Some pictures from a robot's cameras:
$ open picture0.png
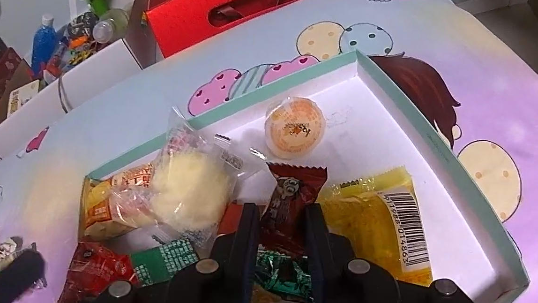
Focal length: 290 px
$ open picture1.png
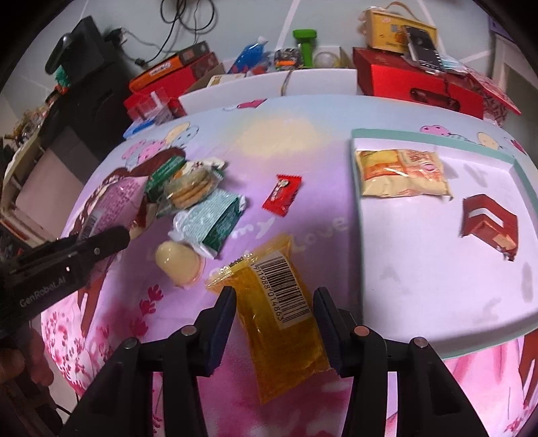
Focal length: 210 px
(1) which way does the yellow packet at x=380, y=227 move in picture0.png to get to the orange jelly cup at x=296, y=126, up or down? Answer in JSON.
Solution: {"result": "up"}
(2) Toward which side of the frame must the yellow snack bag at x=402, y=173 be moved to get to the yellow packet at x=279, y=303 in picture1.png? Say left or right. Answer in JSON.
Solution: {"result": "left"}
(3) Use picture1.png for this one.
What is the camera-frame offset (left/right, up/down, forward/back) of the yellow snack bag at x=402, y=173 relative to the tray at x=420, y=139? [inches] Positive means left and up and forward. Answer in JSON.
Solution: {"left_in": 2.5, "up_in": -2.4, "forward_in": -1.2}
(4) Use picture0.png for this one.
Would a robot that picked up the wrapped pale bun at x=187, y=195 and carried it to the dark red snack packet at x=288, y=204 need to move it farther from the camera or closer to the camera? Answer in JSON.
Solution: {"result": "closer"}
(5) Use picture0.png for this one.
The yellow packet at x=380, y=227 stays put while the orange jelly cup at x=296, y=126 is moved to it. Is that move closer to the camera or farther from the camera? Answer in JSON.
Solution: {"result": "closer"}
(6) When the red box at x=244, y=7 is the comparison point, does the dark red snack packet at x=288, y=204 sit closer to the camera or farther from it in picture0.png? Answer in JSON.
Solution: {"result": "closer"}
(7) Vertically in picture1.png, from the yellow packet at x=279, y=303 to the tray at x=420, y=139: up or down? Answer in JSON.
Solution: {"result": "up"}
